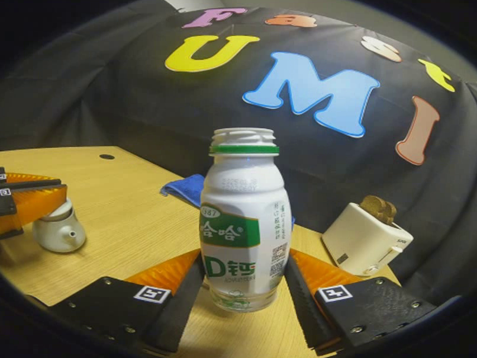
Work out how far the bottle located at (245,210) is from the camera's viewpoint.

Somewhere near 10.1cm.

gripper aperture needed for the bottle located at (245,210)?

Somewhere near 5.4cm.

